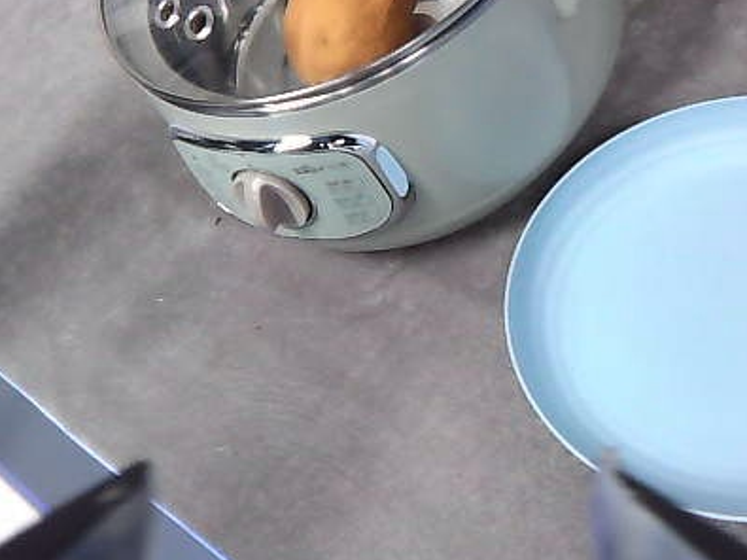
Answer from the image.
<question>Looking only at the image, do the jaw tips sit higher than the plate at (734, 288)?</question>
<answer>No.</answer>
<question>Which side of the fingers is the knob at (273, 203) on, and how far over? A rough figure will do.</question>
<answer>Left 5 cm.</answer>
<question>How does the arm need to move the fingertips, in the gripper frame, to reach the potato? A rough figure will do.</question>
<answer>Left 1 cm / up 6 cm / forward 33 cm.</answer>
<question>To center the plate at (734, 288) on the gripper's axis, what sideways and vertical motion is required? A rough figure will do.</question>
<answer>Right 16 cm / down 5 cm.</answer>
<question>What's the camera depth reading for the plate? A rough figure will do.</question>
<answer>Roughly 38 cm.</answer>
